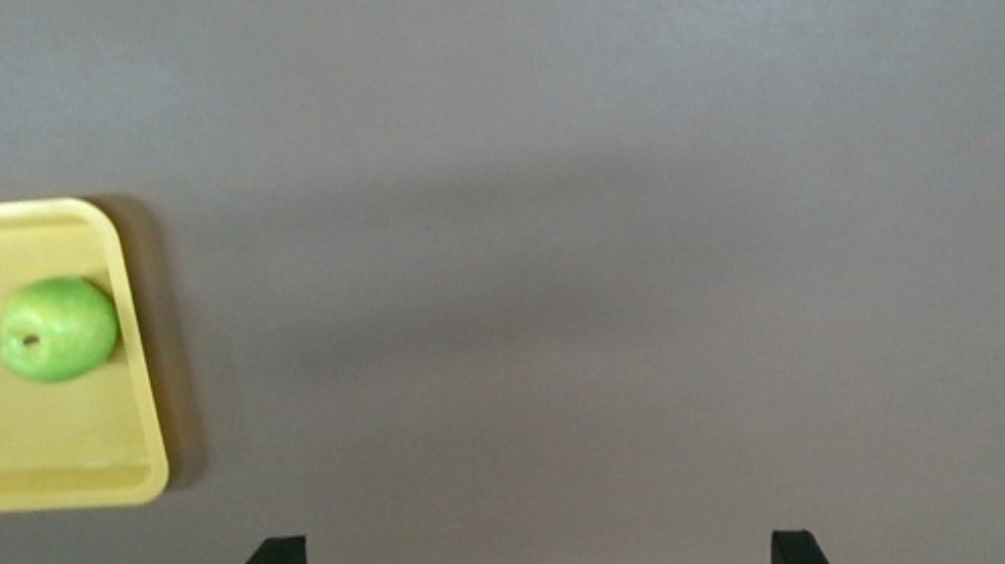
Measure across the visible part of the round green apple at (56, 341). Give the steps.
True size ≈ 8.0 cm
Edge pixels: (56, 277), (56, 381)
Size in the image = 381 - 277 = 104 px
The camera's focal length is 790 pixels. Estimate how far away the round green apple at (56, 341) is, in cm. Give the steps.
Distance from the camera = focal length * true size / size in the image = 790 * 8.0 / 104 = 60.8 cm
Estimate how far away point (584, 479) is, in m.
0.67
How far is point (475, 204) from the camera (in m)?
0.62
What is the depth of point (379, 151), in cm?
61.5
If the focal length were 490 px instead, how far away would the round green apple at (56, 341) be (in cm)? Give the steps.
Distance from the camera = focal length * true size / size in the image = 490 * 8.0 / 104 = 37.7 cm
